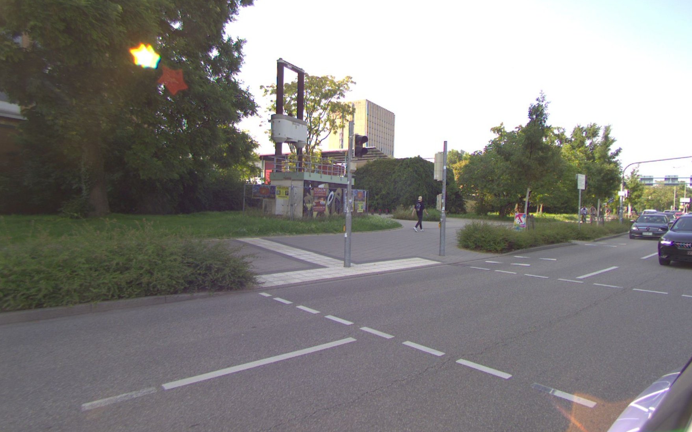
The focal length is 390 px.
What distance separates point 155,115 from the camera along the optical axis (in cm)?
1220

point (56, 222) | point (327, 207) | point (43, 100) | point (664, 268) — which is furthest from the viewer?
point (327, 207)

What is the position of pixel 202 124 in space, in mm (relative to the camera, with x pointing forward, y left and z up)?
(14032, 5261, 3209)

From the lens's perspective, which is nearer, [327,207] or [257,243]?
[257,243]

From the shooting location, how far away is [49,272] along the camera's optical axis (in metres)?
5.42

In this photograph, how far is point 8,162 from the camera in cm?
2053

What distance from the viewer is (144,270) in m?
6.06

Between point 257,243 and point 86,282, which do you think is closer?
point 86,282

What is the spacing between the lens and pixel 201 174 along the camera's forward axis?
23.1m

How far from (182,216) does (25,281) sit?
49.3ft

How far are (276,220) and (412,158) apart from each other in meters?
26.2

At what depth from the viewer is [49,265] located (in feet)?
17.8

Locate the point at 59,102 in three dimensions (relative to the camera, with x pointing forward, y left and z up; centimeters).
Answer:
(954, 725, 276)

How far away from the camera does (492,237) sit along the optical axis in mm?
13760

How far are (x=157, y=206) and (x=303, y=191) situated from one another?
8245 mm

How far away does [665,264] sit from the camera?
11242 millimetres

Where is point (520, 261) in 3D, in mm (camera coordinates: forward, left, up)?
(11276, -4916, -1238)

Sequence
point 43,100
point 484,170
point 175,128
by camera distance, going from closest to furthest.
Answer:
point 43,100, point 175,128, point 484,170

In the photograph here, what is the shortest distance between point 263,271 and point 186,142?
7.29m

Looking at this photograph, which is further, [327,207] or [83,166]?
[327,207]

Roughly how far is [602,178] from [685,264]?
1494cm

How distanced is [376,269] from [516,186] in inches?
1094

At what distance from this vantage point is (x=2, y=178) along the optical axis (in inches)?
721
